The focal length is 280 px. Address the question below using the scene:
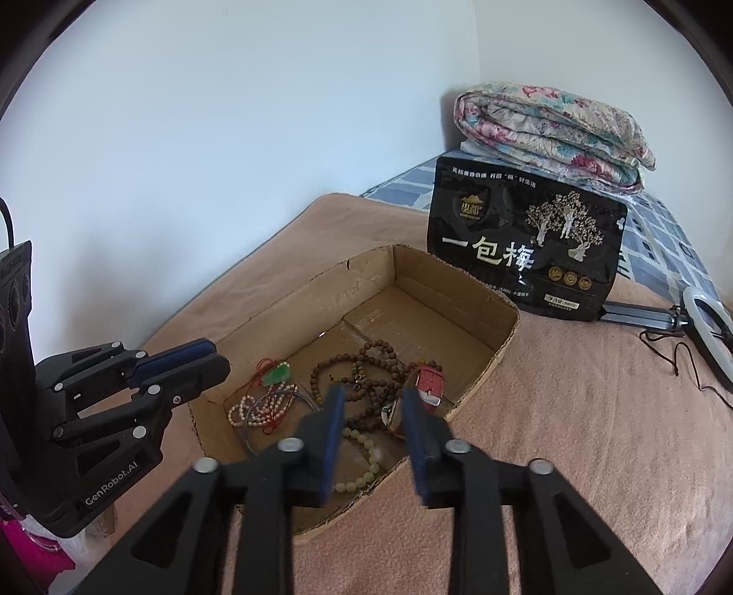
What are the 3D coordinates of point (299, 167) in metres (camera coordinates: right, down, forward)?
(-0.126, -0.278, 0.459)

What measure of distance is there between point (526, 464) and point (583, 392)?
103mm

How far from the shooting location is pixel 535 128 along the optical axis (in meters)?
0.646

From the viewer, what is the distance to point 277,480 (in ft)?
0.202

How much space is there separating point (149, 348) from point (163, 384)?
0.931 feet

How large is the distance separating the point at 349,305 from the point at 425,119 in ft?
2.510

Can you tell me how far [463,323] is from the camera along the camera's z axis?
27.8cm

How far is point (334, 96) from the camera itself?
1.425 feet

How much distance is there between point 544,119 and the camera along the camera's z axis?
606mm

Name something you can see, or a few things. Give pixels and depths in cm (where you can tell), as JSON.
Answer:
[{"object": "ring light", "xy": [706, 330]}, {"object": "brown wooden bead strand", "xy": [367, 366]}, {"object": "open cardboard box", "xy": [458, 293], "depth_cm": 26.8}, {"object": "pale bead bracelet", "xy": [362, 478]}, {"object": "red strap", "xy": [431, 382], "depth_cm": 18.1}, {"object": "green pendant", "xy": [277, 374], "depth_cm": 25.1}]

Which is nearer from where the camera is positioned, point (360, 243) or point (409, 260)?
point (409, 260)

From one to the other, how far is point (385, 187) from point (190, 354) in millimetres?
610

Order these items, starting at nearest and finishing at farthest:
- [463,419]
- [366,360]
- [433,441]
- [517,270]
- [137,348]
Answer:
[433,441] < [463,419] < [366,360] < [517,270] < [137,348]

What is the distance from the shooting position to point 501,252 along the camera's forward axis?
0.282 m

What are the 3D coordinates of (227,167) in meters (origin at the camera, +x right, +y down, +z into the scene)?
(-0.214, -0.229, 0.348)

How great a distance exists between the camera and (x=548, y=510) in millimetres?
45

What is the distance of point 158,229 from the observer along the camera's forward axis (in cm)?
29.9

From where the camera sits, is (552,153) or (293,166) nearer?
(293,166)
